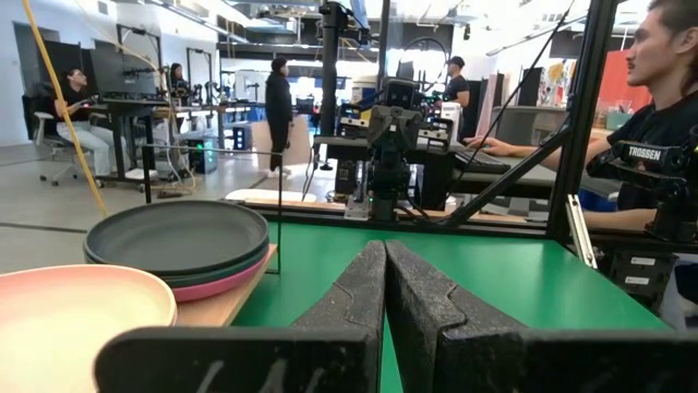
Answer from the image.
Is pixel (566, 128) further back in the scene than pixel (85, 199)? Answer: nope
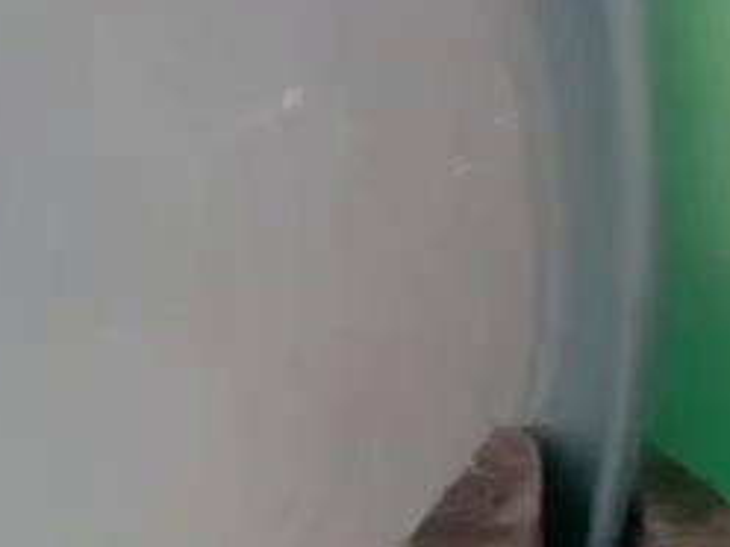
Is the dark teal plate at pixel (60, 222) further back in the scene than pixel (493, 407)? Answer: yep
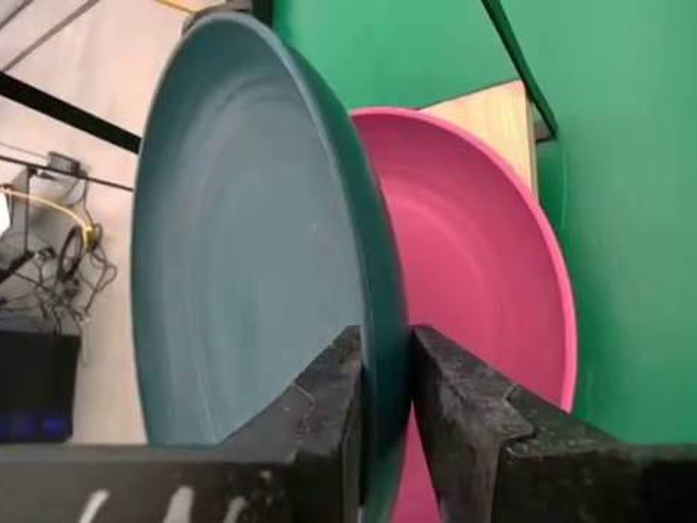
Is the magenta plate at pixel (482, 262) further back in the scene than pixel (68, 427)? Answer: nope
